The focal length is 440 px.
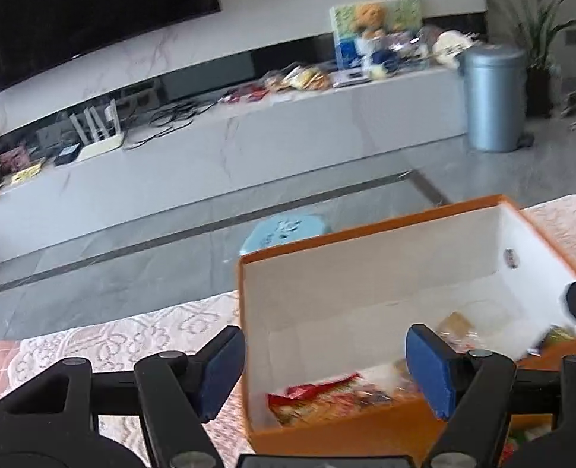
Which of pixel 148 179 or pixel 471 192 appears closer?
pixel 471 192

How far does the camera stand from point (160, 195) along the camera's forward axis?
1.685 meters

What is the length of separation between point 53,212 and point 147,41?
78.1cm

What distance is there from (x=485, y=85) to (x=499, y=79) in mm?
58

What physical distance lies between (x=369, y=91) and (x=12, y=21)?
1.449m

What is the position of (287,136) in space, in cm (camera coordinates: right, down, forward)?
(-0.6, -36.5, 164.5)

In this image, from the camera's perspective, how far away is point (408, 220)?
1.431 ft

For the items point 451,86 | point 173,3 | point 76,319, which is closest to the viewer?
point 76,319

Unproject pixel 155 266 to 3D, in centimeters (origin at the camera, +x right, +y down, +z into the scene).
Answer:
(-44.2, 10.7, 142.7)

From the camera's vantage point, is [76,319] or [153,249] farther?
[153,249]

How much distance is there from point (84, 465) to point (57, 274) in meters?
1.696

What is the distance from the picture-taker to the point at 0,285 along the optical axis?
5.115 feet

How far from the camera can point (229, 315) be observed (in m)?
0.540

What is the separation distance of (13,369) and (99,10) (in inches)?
54.55

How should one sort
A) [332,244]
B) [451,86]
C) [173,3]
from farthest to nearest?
1. [451,86]
2. [173,3]
3. [332,244]

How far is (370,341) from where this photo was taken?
0.456 meters

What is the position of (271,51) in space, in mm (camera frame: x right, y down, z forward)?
(-78, -762, 1746)

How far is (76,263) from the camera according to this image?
1.561m

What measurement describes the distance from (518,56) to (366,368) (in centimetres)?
143.8

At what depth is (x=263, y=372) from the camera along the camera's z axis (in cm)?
39.7

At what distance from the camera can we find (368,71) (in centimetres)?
164.9

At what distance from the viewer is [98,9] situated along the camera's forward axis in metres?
1.401

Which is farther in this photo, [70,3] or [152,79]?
[152,79]
